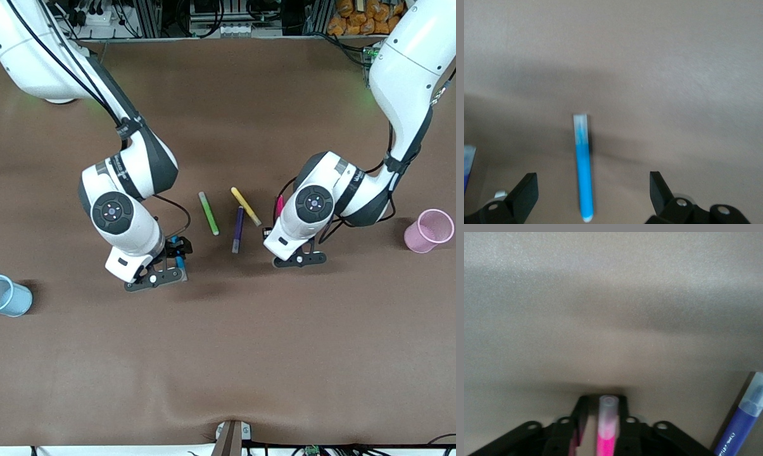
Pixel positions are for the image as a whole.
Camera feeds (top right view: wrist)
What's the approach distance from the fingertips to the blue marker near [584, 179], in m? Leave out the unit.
0.053
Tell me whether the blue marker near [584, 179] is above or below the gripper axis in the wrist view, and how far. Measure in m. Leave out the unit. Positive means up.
-0.032
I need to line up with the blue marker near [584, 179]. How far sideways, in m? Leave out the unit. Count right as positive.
-0.014
